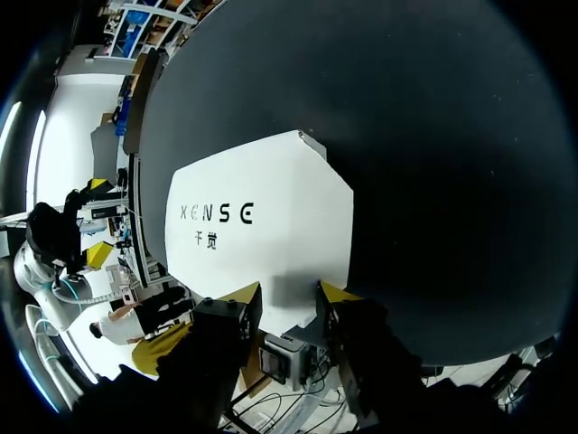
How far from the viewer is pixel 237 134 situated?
0.202 m

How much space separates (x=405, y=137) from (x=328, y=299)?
11.7 cm

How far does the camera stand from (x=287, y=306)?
11.1 centimetres

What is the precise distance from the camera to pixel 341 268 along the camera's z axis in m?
0.108

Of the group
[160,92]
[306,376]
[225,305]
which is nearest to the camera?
[225,305]

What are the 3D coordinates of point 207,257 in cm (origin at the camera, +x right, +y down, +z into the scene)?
(-7.4, 3.5, 15.4)

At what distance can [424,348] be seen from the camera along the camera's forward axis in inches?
4.09

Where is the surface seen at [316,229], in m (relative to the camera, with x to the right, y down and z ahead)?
(0.015, 0.007, 0.110)

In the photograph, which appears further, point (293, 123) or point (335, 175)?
point (293, 123)

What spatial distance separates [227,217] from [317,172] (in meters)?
0.075

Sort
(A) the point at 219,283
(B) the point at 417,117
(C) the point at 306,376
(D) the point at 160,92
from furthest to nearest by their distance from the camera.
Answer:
(C) the point at 306,376
(D) the point at 160,92
(A) the point at 219,283
(B) the point at 417,117

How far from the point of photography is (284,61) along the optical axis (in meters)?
0.156

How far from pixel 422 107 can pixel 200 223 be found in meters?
0.209

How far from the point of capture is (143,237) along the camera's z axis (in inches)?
40.83

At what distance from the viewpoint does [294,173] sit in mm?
119

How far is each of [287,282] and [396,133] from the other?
0.413 ft

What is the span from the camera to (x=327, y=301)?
0.083 meters

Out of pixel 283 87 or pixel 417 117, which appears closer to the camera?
pixel 417 117

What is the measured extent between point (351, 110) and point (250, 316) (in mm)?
155

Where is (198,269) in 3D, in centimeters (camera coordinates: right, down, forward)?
(-9.0, 5.1, 16.4)

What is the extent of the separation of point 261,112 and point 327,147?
9.0 cm

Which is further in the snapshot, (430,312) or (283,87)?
(283,87)

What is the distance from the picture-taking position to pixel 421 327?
10.8 centimetres
